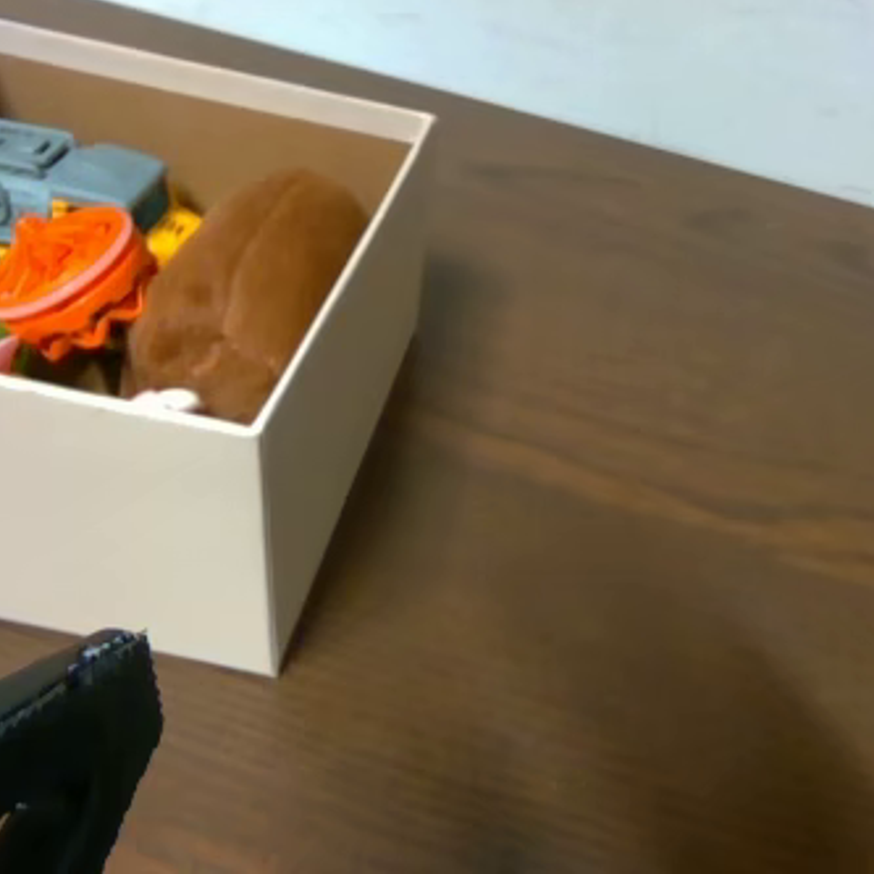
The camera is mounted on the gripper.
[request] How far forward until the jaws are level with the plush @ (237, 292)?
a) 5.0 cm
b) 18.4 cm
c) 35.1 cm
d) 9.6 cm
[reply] b
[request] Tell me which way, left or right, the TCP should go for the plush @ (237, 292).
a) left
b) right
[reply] a
